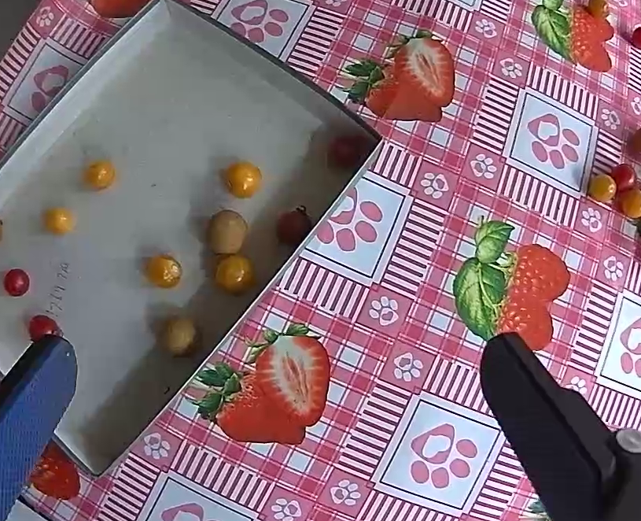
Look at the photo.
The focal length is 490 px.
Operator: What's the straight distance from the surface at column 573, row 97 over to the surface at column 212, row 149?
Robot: 11.7 in.
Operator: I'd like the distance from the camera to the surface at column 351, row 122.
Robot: 12.3 in.
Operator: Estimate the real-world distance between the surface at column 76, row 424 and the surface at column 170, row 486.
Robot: 3.1 in.
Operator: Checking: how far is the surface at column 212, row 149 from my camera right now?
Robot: 13.1 in.
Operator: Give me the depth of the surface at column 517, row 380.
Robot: 3.7 in.
